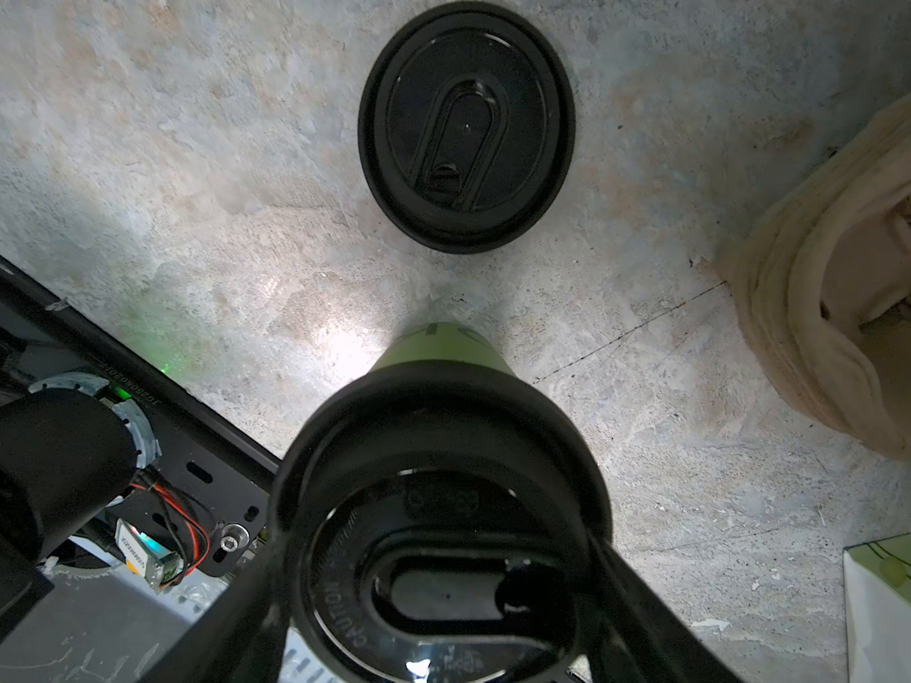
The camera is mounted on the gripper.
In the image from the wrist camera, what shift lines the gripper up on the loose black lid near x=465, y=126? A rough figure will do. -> right by 0.01 m; up by 0.09 m
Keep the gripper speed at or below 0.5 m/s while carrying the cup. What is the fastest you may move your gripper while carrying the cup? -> 0.5 m/s
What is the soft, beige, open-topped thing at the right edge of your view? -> A fabric bag or basket
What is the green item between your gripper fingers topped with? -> A black lid
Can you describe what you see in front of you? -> I'm looking down at a mottled grey surface, with a lidded green cup held at my gripper and a round black piece lying further up. A beige fabric container sits on the right, and there is a black frame with wires and a dark cylinder at the lower left. Part of a white and green item shows at the lower right edge.
